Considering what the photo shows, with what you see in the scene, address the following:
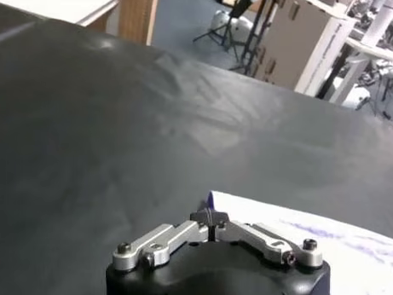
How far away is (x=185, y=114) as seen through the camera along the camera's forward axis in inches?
14.97

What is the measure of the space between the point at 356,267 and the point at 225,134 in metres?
0.205

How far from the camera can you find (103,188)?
0.247 m

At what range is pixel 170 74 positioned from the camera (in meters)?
0.465

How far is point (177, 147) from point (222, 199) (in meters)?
0.087

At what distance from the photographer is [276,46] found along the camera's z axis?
5.279 ft

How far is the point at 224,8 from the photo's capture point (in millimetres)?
5047

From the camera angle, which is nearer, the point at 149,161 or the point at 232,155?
the point at 149,161

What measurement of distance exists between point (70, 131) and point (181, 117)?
139mm

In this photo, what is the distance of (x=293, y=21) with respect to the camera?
4.698 feet

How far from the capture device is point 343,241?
266 millimetres

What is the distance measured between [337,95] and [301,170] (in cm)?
135.1

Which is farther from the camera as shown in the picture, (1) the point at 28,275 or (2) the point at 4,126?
(2) the point at 4,126

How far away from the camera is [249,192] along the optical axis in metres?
0.297

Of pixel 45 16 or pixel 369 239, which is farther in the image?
pixel 45 16

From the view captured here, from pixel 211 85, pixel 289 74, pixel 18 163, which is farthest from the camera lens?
pixel 289 74

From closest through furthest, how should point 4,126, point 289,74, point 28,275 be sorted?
point 28,275 → point 4,126 → point 289,74

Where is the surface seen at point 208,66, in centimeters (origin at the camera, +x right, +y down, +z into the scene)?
(2.3, -15.3, 53.4)

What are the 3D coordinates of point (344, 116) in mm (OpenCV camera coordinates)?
(287, -60, 539)

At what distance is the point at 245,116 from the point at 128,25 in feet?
2.576

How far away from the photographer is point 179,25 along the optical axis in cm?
355.8

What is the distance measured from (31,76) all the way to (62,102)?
6.7 cm

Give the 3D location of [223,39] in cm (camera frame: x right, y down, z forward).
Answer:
(33.0, -130.0, 338.7)
